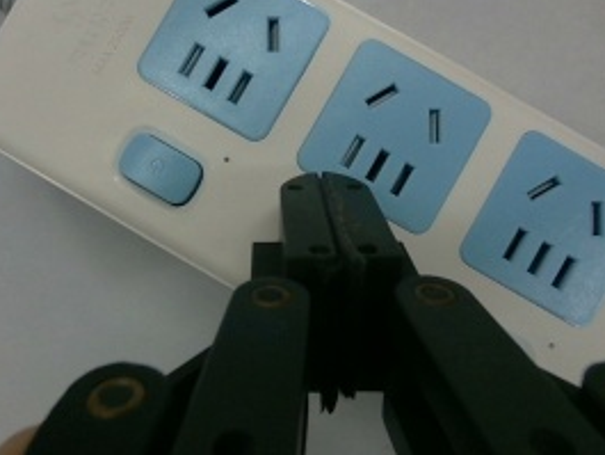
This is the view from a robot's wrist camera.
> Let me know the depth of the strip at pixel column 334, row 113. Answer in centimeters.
~11.9 cm
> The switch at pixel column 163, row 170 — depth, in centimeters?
~11.5 cm
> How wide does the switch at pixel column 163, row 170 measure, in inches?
~0.5 in
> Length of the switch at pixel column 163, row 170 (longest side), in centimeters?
~1.9 cm
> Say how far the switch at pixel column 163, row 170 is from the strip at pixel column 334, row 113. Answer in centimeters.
~4.3 cm
